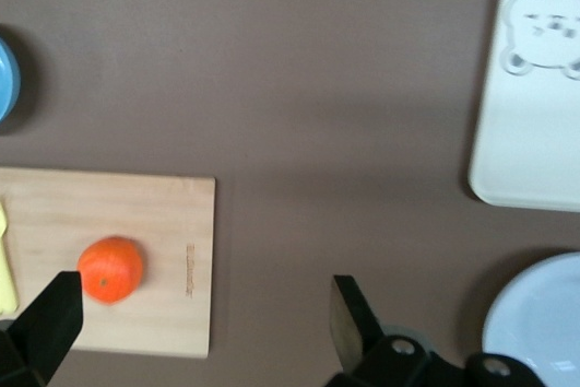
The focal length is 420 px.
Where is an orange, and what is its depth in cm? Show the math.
Position in the image: (111, 269)
Opposite edges: (103, 238), (121, 300)
Span in pixels = √((121 − 103)² + (300 − 238)²) = 65 px
Actual span ≈ 7.4 cm
Depth = focal length × actual span / span in pixels = 420 × 7.4 / 65 = 47.8 cm
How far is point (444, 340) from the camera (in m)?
0.546
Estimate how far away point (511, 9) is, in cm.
47.3
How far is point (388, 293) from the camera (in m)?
0.537
